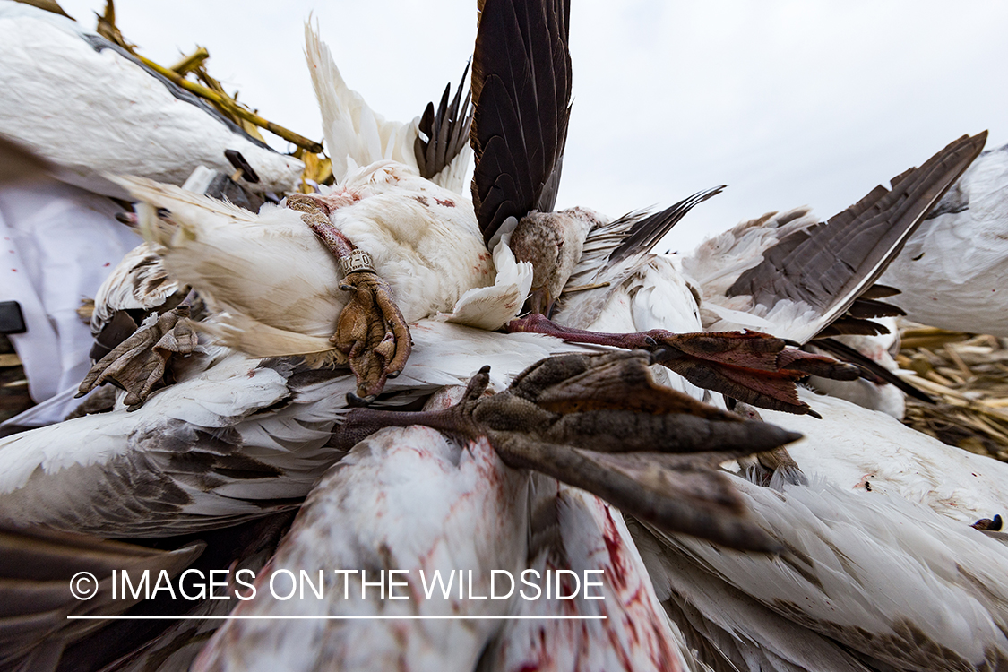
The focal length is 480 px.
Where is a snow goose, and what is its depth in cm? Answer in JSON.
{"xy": [356, 231], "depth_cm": 29.7}
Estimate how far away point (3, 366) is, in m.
0.39
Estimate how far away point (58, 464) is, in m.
0.24
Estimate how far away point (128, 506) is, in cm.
24.1
